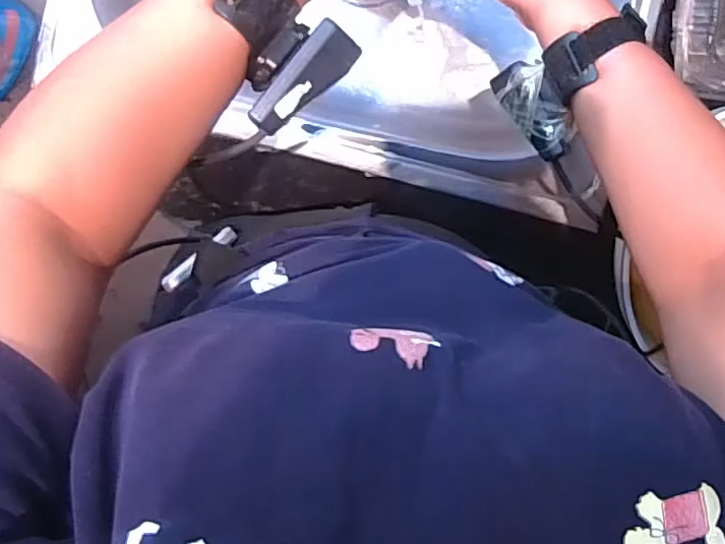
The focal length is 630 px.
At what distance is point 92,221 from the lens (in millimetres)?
264

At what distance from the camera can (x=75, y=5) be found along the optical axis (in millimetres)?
524

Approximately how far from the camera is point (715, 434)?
20.9cm

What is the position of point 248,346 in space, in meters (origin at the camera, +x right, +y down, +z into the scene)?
(-0.044, 0.029, 0.235)

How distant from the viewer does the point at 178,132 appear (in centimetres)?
29.1

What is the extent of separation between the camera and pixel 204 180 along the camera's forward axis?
60.9cm

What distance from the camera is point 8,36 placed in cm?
48.9

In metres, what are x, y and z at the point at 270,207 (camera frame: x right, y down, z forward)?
(-0.089, -0.061, 0.595)

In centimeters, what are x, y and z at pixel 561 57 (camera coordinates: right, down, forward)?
(12.0, -12.9, 34.9)

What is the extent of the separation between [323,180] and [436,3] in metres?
0.262

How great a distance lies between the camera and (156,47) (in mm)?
262

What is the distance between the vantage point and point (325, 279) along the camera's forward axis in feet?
1.061

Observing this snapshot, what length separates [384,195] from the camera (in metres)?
0.589

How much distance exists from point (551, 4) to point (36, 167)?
0.306 m
